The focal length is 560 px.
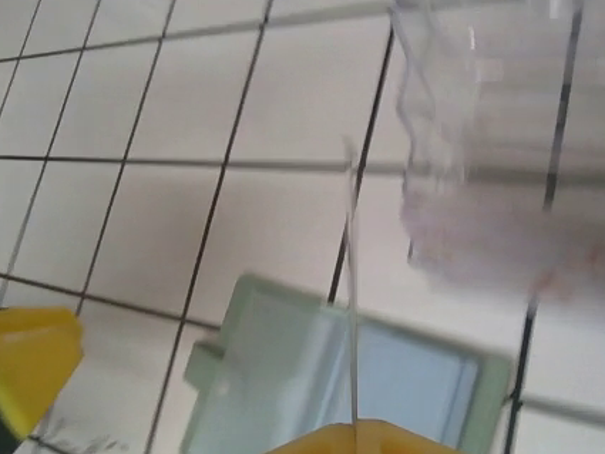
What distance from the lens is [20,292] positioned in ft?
1.45

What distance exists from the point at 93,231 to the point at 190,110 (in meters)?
0.11

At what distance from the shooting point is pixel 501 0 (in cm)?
28.4

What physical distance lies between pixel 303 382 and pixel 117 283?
0.17 metres

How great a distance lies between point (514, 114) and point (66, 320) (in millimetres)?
225

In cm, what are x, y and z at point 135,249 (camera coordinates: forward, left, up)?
(38.4, 11.0, -1.5)

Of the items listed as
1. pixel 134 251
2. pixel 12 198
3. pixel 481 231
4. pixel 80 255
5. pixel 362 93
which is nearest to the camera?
pixel 481 231

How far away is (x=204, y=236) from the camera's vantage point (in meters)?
0.35

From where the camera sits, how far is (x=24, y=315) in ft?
0.83

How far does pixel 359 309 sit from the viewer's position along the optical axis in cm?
27.8

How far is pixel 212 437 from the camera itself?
11.82 inches

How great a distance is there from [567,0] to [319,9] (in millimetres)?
149

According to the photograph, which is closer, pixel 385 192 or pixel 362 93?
pixel 385 192

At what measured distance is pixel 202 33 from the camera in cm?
41.2

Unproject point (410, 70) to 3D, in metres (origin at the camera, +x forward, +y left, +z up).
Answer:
(0.304, -0.059, 0.085)

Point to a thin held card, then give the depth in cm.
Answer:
(352,283), 28.5 cm

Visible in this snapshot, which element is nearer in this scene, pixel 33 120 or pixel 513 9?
pixel 513 9

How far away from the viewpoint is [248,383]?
0.961ft
